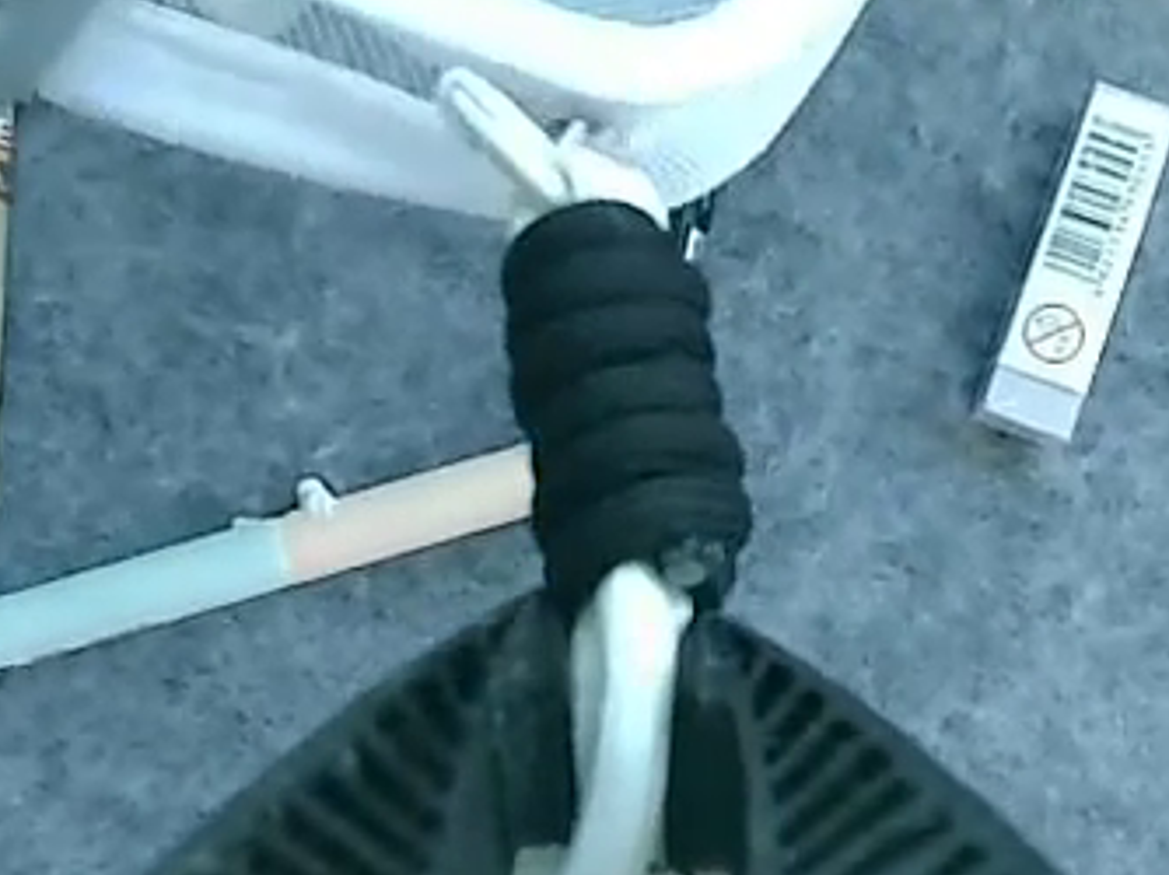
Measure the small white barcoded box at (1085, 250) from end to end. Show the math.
Physical size ≈ 6.1 cm
Edges: (1021, 431), (1141, 95)
Apparent size = √((1141 - 1021)² + (431 - 95)²) = 357 px
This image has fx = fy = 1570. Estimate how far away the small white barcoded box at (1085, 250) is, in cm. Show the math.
Depth = focal length × physical size / apparent size = 1570 × 6.1 / 357 = 26.8 cm
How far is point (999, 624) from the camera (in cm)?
27.1
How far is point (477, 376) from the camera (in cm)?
27.6
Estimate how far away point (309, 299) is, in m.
0.277
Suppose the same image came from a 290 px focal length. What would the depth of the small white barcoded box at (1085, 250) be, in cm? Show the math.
Depth = focal length × physical size / apparent size = 290 × 6.1 / 357 = 5.0 cm
